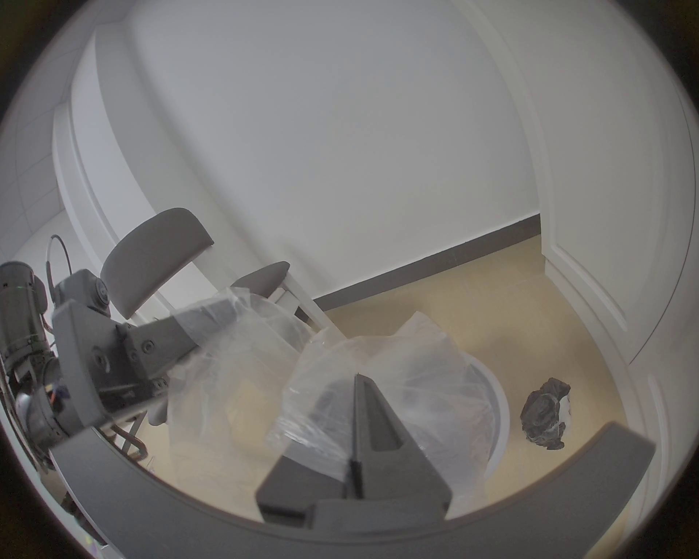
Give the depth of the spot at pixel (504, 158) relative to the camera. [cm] 43.7
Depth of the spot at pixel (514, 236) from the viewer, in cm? 57.5
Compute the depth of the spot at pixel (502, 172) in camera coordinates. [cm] 46.6
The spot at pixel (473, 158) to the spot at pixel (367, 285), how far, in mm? 645
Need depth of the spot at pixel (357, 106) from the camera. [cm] 44.6
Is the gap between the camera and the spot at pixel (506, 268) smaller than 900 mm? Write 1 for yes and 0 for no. 1
